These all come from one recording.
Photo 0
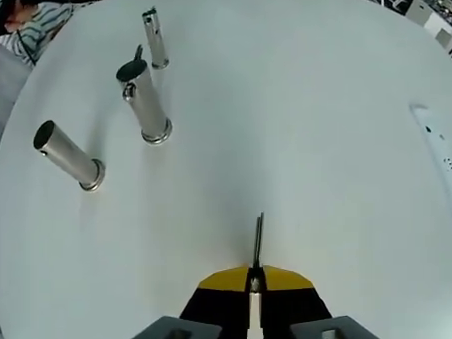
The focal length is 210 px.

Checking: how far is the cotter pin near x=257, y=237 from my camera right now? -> 13.2 centimeters
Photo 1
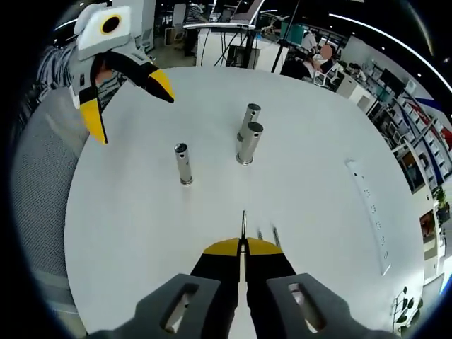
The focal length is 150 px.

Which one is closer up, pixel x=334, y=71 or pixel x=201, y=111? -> Pixel x=201, y=111
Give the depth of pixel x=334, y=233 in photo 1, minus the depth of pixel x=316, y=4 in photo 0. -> -11.3 centimeters
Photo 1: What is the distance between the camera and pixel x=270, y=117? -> 30.3 centimeters
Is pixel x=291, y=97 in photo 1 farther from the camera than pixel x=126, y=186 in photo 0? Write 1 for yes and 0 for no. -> 1
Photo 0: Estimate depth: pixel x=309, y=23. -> 24.5 centimeters
